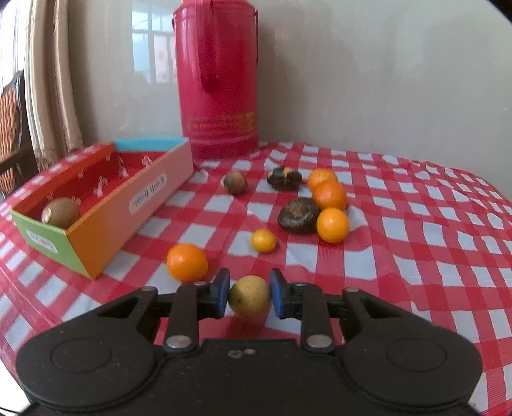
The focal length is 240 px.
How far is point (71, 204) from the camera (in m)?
0.229
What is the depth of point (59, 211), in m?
0.212
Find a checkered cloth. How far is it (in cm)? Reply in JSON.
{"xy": [427, 244], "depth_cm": 20.6}
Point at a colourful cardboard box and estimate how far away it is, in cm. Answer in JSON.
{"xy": [125, 201], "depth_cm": 21.6}
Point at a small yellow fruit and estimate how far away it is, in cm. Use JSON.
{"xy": [262, 240], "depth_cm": 20.6}
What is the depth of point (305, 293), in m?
0.088
